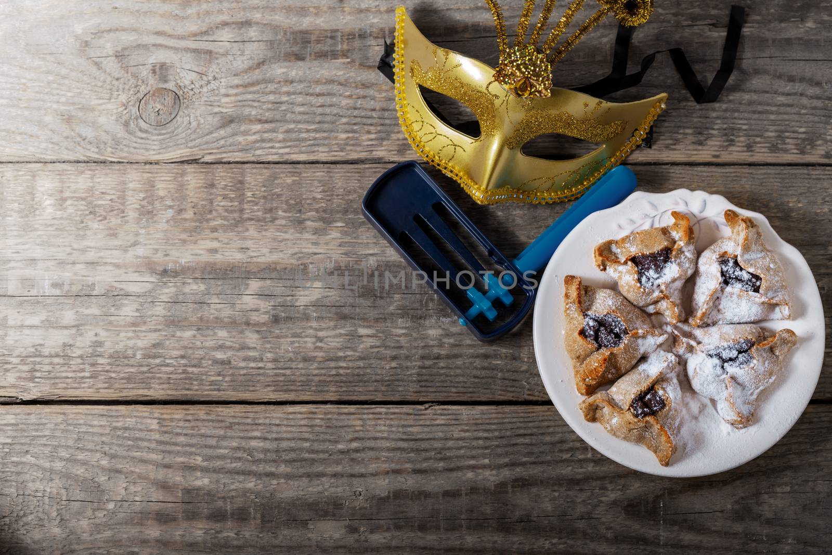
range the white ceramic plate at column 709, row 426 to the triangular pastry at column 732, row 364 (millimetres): 49
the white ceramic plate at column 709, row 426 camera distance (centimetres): 52
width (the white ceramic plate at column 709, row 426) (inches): 8
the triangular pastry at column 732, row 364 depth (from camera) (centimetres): 50
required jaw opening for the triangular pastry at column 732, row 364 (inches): 3
